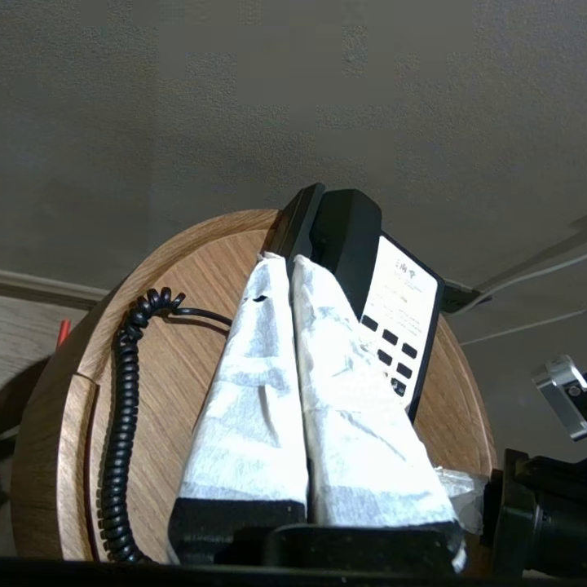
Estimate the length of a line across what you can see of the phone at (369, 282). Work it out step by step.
Actual size ≈ 16.4 cm
Edge pixels: (296, 195), (429, 353)
Apparent size = √((429 - 296)² + (353 - 195)²) = 207 px
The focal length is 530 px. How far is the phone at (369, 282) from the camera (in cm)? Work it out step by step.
Depth = focal length × actual size / apparent size = 530 × 16.4 / 207 = 42.0 cm
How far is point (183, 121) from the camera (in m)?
0.489
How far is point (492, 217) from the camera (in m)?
0.657
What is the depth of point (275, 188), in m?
0.598
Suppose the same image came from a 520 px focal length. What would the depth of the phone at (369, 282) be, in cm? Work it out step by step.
Depth = focal length × actual size / apparent size = 520 × 16.4 / 207 = 41.2 cm
